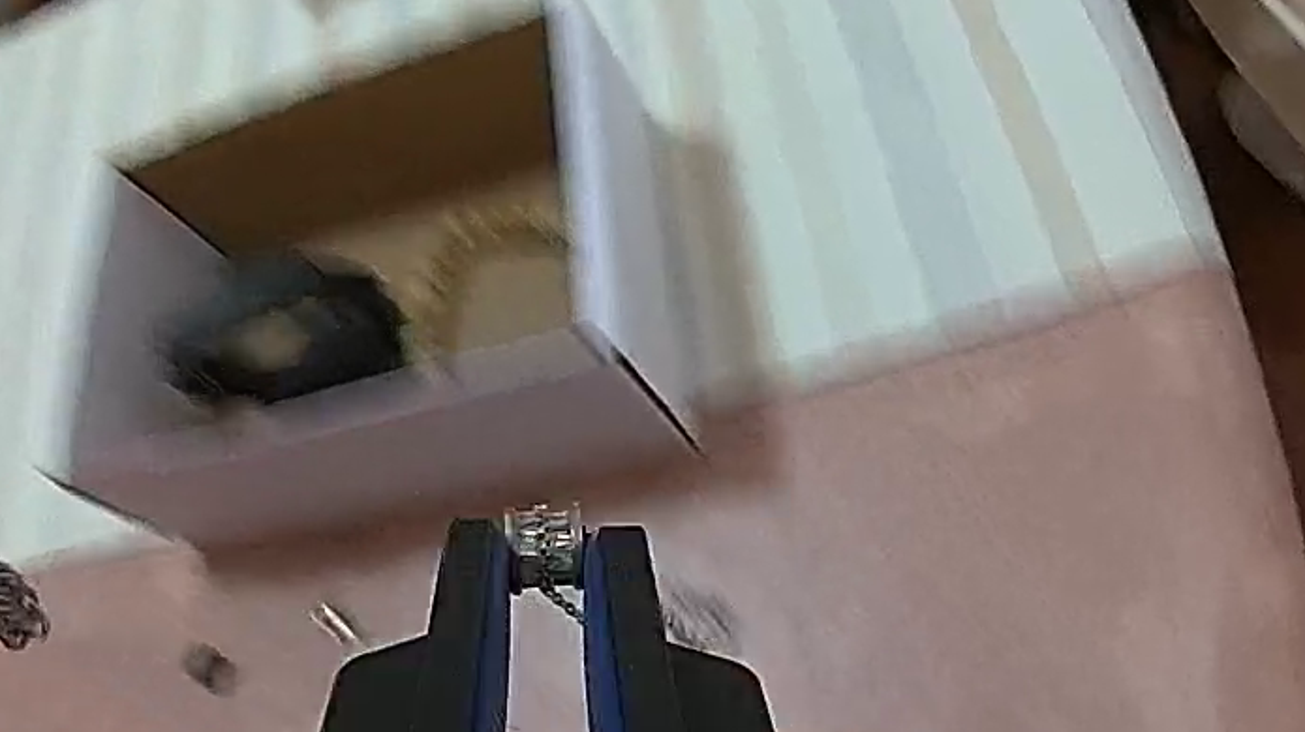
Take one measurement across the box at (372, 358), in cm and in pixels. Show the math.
Real size ≈ 13.9 cm
Opposite edges: (287, 103), (422, 509)
Apparent size = sqrt((422 - 287)^2 + (509 - 103)^2) = 428 px
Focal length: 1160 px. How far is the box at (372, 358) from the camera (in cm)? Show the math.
Distance = focal length * real size / apparent size = 1160 * 13.9 / 428 = 37.7 cm
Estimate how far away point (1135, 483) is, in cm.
26.4
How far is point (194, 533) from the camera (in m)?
0.362
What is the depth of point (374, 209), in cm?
41.4
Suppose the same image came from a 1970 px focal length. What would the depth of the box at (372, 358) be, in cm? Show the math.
Distance = focal length * real size / apparent size = 1970 * 13.9 / 428 = 64.0 cm
